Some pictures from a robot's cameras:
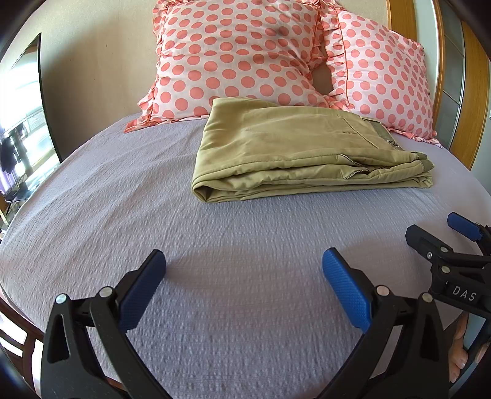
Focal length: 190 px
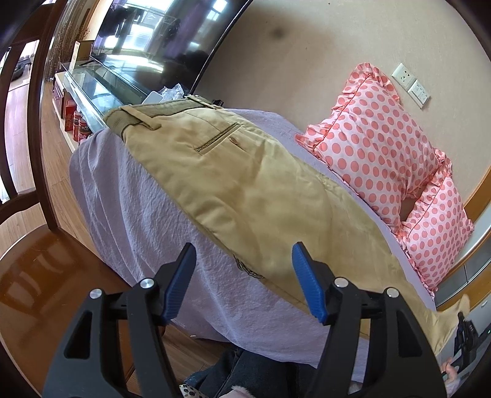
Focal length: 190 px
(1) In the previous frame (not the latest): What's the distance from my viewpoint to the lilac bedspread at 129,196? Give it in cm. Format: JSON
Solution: {"answer_cm": 16.0}
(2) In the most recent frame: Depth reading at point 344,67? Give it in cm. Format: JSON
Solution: {"answer_cm": 48.7}
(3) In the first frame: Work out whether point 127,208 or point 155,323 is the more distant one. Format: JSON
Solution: {"answer": "point 127,208"}
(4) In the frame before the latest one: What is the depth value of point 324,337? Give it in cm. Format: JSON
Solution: {"answer_cm": 7.5}
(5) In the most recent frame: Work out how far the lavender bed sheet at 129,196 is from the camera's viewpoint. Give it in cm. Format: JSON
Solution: {"answer_cm": 16.9}
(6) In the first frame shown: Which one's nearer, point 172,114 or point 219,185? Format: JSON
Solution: {"answer": "point 219,185"}
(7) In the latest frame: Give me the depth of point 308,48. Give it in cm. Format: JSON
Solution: {"answer_cm": 50.7}
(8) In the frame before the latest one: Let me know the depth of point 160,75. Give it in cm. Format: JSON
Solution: {"answer_cm": 32.9}
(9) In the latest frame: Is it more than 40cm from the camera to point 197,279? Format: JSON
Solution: {"answer": false}
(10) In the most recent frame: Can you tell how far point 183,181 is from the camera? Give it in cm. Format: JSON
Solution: {"answer_cm": 12.5}
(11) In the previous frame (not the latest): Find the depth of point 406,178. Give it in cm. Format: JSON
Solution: {"answer_cm": 17.2}
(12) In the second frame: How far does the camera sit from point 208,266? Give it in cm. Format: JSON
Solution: {"answer_cm": 17.0}
